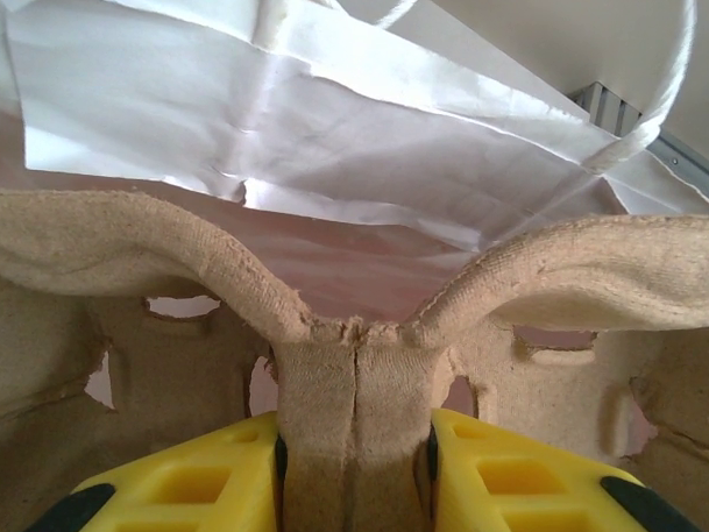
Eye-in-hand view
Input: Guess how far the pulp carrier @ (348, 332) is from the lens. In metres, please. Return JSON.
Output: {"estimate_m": 0.071}
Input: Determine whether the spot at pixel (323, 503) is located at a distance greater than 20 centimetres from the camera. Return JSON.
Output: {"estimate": false}
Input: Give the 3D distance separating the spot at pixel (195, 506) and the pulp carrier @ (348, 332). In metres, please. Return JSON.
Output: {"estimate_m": 0.031}
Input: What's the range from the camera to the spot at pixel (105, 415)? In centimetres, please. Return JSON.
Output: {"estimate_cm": 11.8}
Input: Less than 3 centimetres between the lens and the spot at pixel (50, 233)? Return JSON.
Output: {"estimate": false}
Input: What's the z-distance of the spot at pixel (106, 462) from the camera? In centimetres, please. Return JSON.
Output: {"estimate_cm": 11.8}
